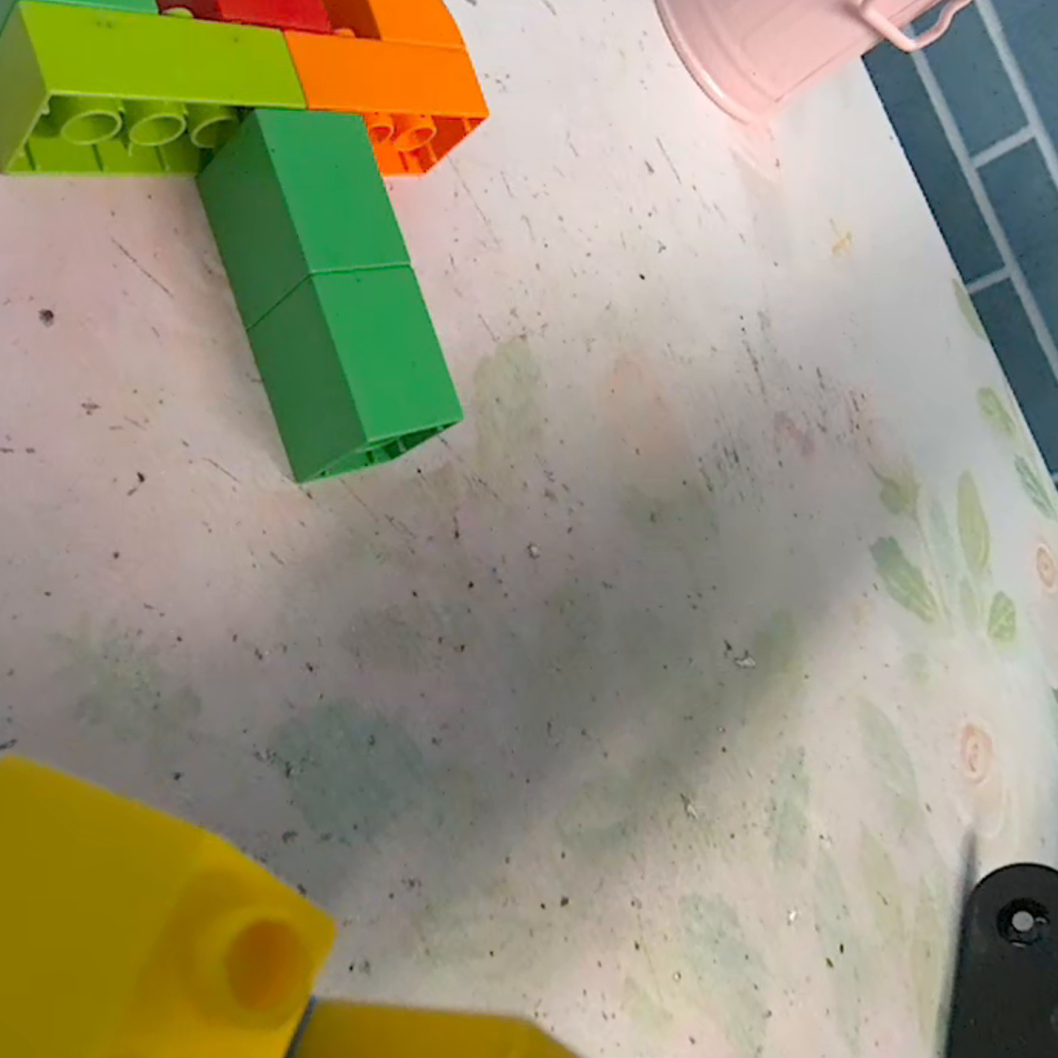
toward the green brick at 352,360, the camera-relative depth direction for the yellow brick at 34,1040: farther
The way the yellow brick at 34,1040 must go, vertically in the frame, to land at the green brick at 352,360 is up.
